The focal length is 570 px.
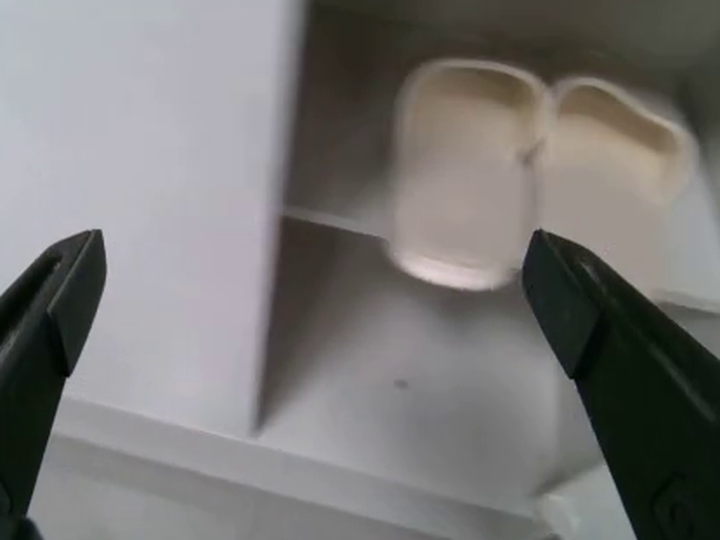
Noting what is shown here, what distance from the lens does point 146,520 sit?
0.562 m

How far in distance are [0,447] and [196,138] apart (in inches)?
6.37

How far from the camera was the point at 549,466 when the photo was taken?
1.696 ft

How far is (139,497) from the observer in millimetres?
571

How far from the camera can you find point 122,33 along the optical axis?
0.602ft

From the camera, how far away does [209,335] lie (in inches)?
13.39

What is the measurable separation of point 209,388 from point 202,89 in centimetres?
26.0

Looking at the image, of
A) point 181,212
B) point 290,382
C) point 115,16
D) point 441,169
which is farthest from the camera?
point 290,382

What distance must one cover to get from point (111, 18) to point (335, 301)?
15.97 inches

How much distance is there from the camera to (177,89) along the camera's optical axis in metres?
0.198

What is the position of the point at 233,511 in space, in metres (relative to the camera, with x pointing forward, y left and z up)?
(0.586, 0.136, -0.257)

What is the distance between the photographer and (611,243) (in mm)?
353

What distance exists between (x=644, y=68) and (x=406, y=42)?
0.579ft

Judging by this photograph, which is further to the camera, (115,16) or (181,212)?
(181,212)

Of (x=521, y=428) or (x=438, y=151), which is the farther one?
(x=521, y=428)

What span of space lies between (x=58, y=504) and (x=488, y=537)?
0.457m

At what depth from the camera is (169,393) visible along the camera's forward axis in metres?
0.419

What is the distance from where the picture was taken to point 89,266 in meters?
0.109

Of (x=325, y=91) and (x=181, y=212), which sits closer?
(x=181, y=212)

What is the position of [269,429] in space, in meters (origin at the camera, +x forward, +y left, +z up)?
(0.485, 0.080, -0.139)

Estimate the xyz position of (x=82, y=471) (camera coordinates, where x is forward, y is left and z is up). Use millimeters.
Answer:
(571, 299, -218)

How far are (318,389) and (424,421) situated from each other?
3.89 inches

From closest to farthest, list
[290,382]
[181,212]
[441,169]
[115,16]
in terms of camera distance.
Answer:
[115,16] < [181,212] < [441,169] < [290,382]
